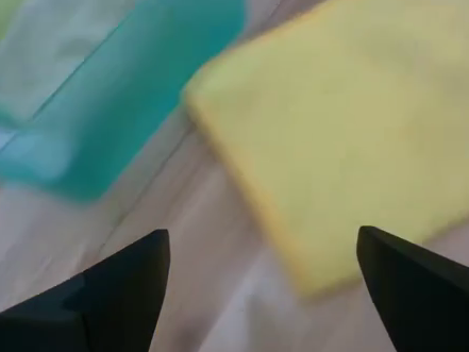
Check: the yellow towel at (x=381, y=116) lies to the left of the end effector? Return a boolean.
False

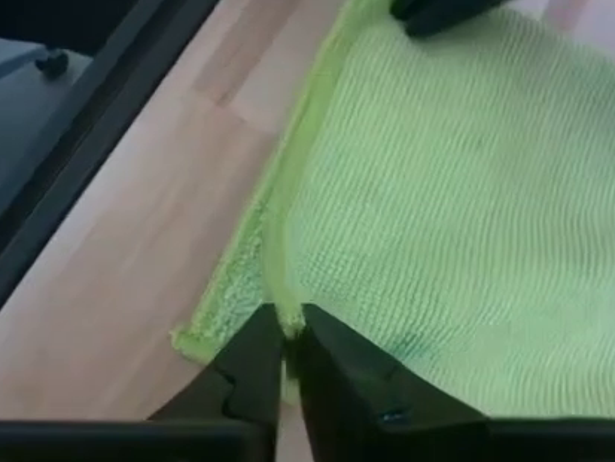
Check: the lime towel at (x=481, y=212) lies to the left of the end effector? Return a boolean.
False

